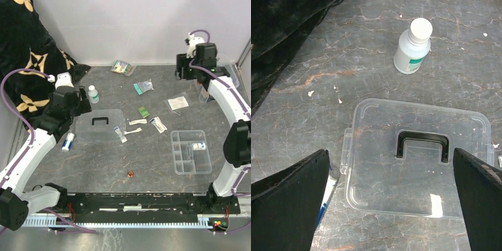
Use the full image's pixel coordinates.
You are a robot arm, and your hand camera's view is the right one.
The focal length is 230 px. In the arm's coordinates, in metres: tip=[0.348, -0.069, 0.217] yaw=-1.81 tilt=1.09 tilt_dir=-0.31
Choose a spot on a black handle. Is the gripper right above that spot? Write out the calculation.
Black handle: at (423, 136)
Going straight down, the gripper lands at: (375, 165)
Error right in the image: about 0.070 m
Error up in the image: about 0.042 m
Image right, in the arm's axes = (cos(yaw), sin(yaw)) = (cos(-1.81), sin(-1.81)) = (-0.237, -0.972)
Image up, in the arm's axes = (-sin(yaw), cos(yaw)) = (0.972, -0.237)
Move = error right * image right + error up * image up = 0.070 * (-0.237, -0.972) + 0.042 * (0.972, -0.237) = (0.024, -0.078) m
New position = tip + move = (0.348, -0.069) + (0.024, -0.078) = (0.372, -0.147) m
Length of the move = sqrt(0.024^2 + (-0.078)^2) = 0.082 m
Lined up (within 0.02 m)? 0.082 >= 0.02, so no
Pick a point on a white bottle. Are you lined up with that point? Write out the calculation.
White bottle: at (412, 46)
Going straight down, the gripper lands at: (375, 165)
Error right in the image: about 0.046 m
Error up in the image: about 0.156 m
Image right, in the arm's axes = (cos(yaw), sin(yaw)) = (cos(-1.81), sin(-1.81)) = (-0.237, -0.972)
Image up, in the arm's axes = (-sin(yaw), cos(yaw)) = (0.972, -0.237)
Move = error right * image right + error up * image up = 0.046 * (-0.237, -0.972) + 0.156 * (0.972, -0.237) = (0.141, -0.082) m
New position = tip + move = (0.348, -0.069) + (0.141, -0.082) = (0.489, -0.151) m
Length of the move = sqrt(0.141^2 + (-0.082)^2) = 0.163 m
Lined up (within 0.02 m)? 0.163 >= 0.02, so no
